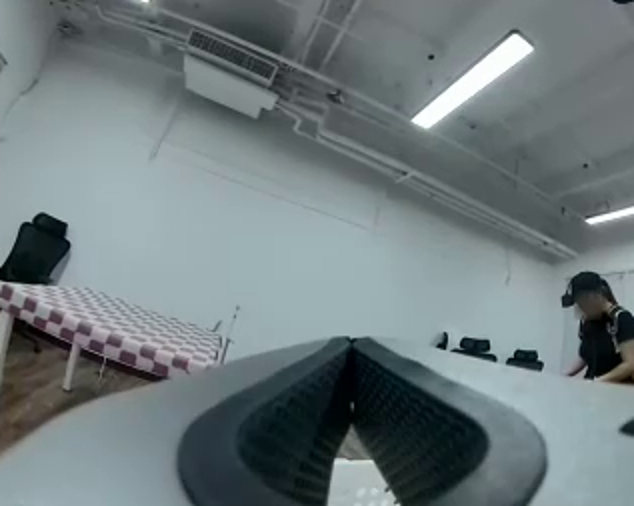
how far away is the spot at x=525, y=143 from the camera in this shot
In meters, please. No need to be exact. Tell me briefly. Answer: Maybe 3.4 m.
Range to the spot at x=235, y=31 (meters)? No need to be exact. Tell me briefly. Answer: Maybe 2.7 m.
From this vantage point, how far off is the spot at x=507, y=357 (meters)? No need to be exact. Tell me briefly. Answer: The spot at x=507, y=357 sits about 4.2 m away.
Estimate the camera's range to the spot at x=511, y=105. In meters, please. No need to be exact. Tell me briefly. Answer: Its depth is about 2.8 m.
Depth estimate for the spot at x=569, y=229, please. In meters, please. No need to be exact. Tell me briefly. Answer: About 4.6 m.
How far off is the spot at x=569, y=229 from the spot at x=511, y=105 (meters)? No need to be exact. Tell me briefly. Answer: Roughly 3.3 m in a straight line.
